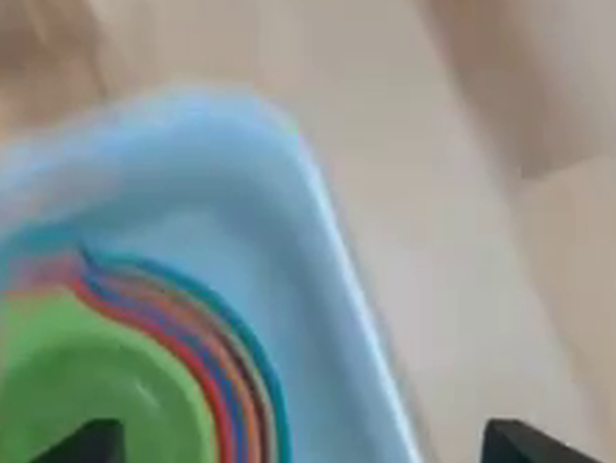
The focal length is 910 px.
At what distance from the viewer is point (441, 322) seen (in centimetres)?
24.7

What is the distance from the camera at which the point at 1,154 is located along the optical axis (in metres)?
0.25

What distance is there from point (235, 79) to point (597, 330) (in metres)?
0.12

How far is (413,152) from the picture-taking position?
0.26 meters

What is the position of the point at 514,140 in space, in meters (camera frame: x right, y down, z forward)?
(0.056, -0.024, 0.259)

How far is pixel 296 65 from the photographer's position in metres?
0.26

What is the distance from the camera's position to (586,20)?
0.27 m

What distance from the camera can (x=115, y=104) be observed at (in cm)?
25.5

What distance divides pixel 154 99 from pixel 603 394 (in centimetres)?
14.6

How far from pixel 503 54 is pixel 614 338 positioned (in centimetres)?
8.4

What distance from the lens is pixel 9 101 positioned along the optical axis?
0.25 m

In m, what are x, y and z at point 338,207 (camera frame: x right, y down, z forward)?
(0.008, -0.006, 0.253)

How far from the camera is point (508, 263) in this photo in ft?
0.83

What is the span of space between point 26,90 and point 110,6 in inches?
1.34

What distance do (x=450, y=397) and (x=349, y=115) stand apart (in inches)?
3.23

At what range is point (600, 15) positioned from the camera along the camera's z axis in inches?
10.49

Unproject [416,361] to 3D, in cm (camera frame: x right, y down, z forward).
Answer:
(2.9, 3.5, 24.5)
